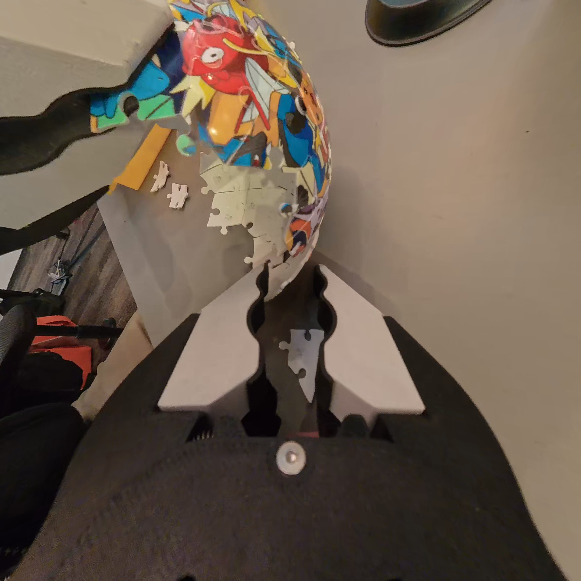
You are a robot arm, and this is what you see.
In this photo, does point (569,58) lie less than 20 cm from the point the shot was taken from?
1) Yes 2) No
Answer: 1)
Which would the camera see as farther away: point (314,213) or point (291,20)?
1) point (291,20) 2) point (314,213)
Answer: 1)
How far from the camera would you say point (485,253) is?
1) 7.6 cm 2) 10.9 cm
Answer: 2)
